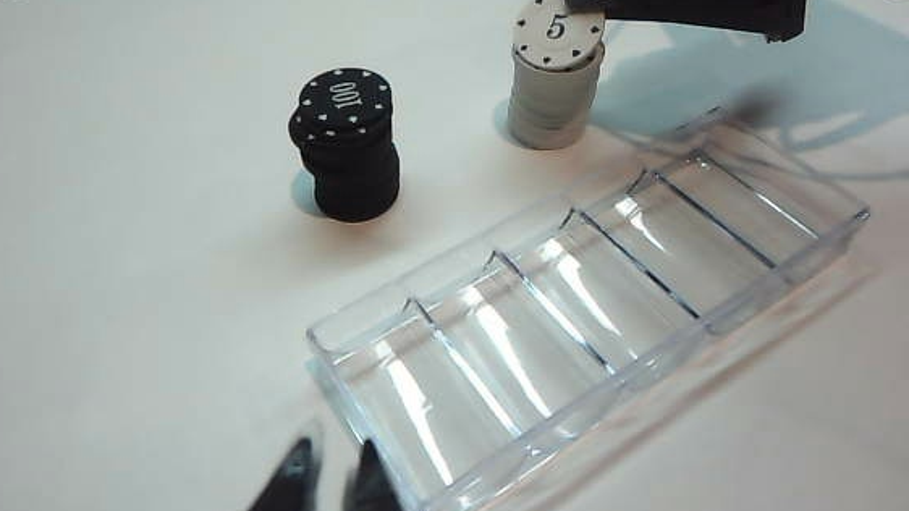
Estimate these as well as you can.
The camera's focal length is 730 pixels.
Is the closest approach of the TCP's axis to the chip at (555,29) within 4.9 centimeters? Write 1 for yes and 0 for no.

0

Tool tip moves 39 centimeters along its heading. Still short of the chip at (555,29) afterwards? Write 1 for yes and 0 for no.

0

